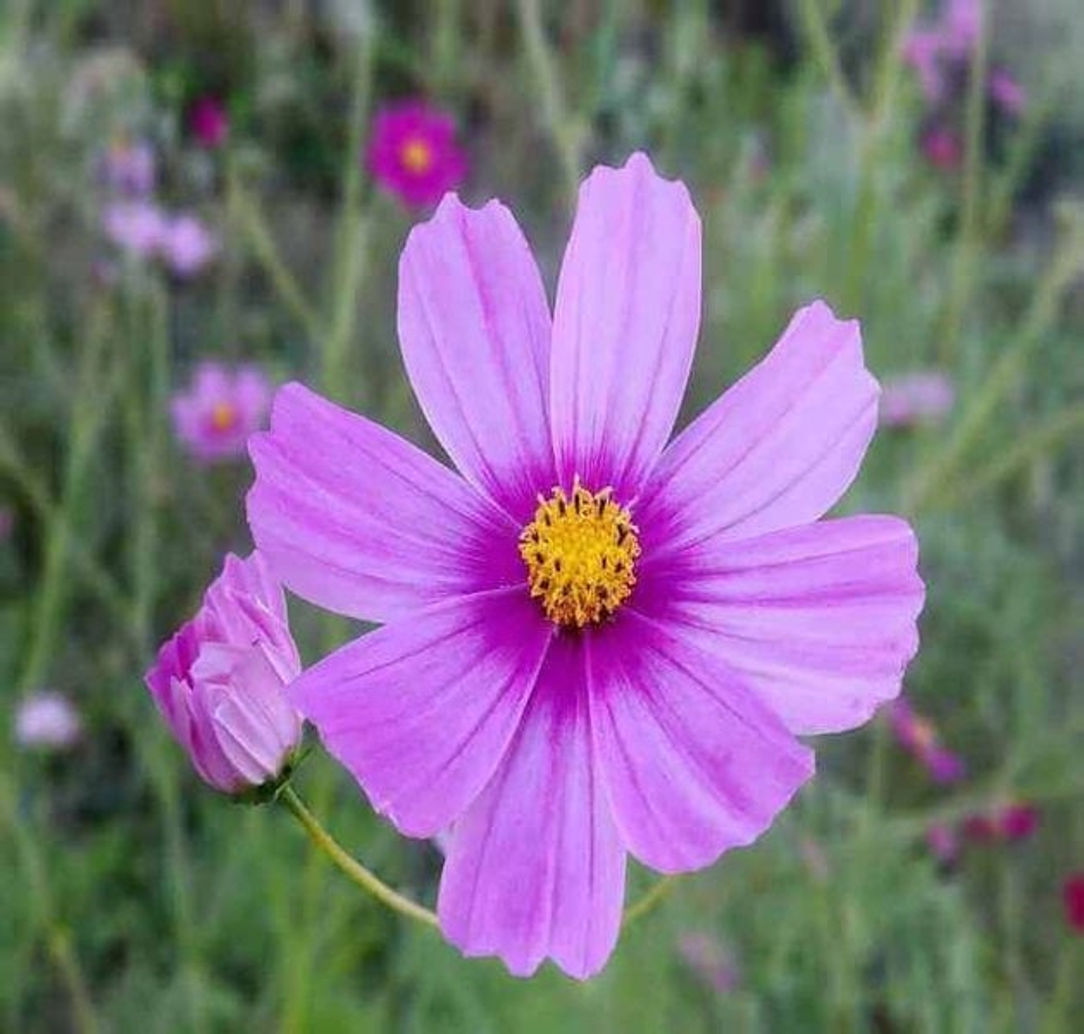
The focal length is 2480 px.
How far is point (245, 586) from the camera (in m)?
0.218
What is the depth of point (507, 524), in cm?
24.0
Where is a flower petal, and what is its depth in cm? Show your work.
Position in the image: (622, 326)
Edge pixels: (602, 485), (643, 157)
Size in pixels = √((643 − 602)² + (485 − 157)²) = 331 px
Real size ≈ 3.0 cm
Distance = focal length × real size ÷ size in pixels = 2480 × 3.0 ÷ 331 = 22.5 cm
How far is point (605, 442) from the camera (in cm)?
23.7
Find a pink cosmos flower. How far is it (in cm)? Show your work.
Position in the image: (586, 569)
Edge pixels: (573, 969), (600, 169)
Size in pixels = √((600 − 573)² + (969 − 169)²) = 800 px
Real size ≈ 7.2 cm
Distance = focal length × real size ÷ size in pixels = 2480 × 7.2 ÷ 800 = 22.3 cm
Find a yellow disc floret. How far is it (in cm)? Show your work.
Position in the image: (579, 555)
Edge pixels: (578, 483), (579, 628)
Size in pixels = √((579 − 578)² + (628 − 483)²) = 145 px
Real size ≈ 1.4 cm
Distance = focal length × real size ÷ size in pixels = 2480 × 1.4 ÷ 145 = 23.9 cm
